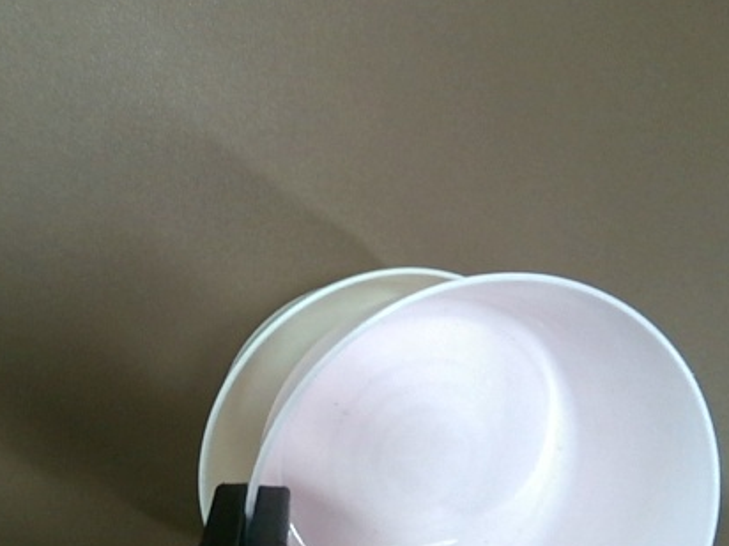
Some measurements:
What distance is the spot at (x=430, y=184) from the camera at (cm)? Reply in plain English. From where the picture was taken, the spot at (x=430, y=184) is about 24.7 cm away.
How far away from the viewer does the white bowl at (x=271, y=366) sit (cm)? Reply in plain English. The white bowl at (x=271, y=366) lies at roughly 22.1 cm from the camera.
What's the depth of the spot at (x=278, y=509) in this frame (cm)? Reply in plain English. The spot at (x=278, y=509) has a depth from the camera of 14.7 cm.
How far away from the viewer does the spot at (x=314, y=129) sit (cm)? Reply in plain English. Looking through the camera, the spot at (x=314, y=129) is about 23.0 cm away.
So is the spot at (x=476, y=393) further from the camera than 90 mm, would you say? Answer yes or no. Yes
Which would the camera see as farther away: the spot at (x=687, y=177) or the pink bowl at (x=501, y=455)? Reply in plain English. Between the pink bowl at (x=501, y=455) and the spot at (x=687, y=177), the one that lies farther from the camera is the spot at (x=687, y=177).
